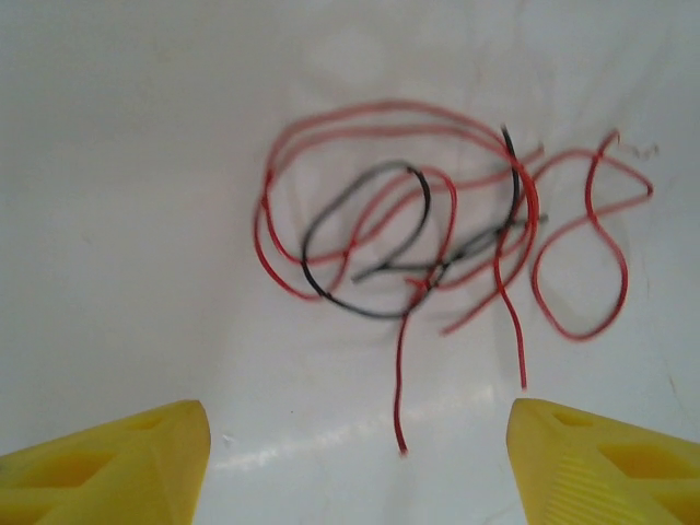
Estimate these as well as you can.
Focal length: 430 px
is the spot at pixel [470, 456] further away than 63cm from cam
nope
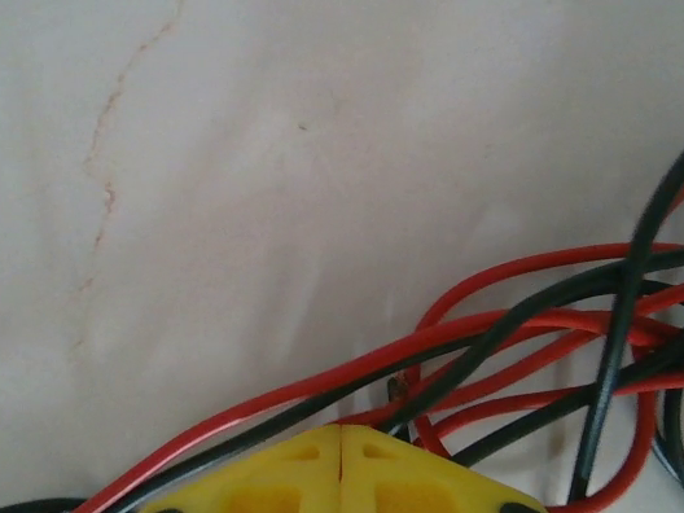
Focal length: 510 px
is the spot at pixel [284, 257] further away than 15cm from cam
nope
